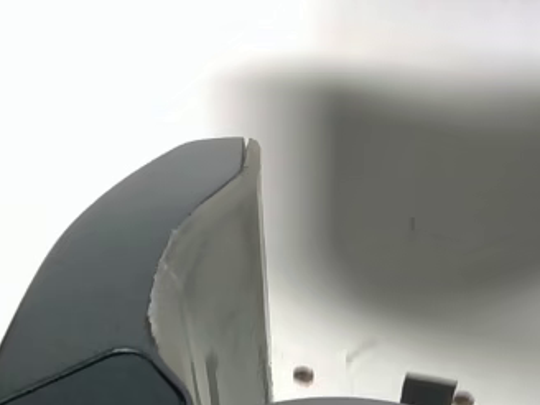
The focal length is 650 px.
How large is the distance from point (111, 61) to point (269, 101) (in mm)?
53

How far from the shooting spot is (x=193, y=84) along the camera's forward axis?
0.682ft

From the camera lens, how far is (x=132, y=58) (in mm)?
207

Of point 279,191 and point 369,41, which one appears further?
point 279,191

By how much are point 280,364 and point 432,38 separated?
146 millimetres

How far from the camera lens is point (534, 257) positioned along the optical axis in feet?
0.718

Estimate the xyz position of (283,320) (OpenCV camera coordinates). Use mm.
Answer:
(5, 47, 255)

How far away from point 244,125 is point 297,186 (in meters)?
0.028

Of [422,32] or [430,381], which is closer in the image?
[422,32]

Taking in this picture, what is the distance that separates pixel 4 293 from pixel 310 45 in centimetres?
17.6

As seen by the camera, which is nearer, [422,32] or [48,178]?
[422,32]

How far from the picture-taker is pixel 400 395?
0.264 meters

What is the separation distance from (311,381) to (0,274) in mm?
140

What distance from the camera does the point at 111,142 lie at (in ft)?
0.739

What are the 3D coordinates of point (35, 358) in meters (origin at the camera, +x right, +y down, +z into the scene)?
(-0.027, 0.018, 0.074)

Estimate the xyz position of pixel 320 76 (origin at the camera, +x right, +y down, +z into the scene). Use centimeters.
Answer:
(1.5, -3.9, 19.9)

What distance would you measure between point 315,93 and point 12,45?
102mm

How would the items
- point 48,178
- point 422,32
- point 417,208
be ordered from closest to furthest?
point 422,32 → point 417,208 → point 48,178

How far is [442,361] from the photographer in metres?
0.250

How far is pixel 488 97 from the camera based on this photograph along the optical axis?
0.193 metres

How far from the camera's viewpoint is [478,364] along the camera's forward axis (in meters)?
0.248

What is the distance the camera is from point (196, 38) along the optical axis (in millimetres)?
199

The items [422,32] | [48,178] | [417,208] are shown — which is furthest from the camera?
[48,178]
